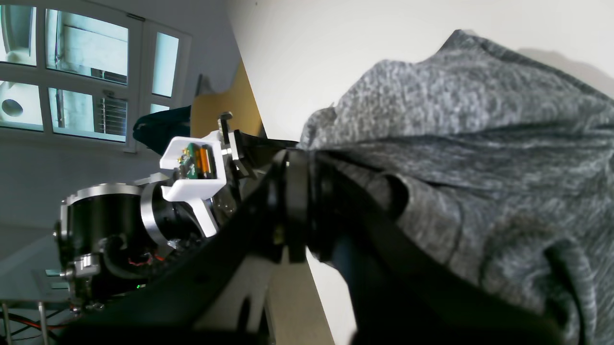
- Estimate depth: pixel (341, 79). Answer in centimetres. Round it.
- Maybe 33 cm.
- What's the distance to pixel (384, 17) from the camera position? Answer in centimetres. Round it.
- It's roughly 28 cm from the lens.
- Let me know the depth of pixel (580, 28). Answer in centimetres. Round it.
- Roughly 14 cm from the viewpoint.
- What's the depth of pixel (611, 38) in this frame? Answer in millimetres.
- 134 mm or so.
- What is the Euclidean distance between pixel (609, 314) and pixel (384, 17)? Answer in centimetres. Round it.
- 29 cm
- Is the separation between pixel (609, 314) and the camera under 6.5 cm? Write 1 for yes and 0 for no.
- 0
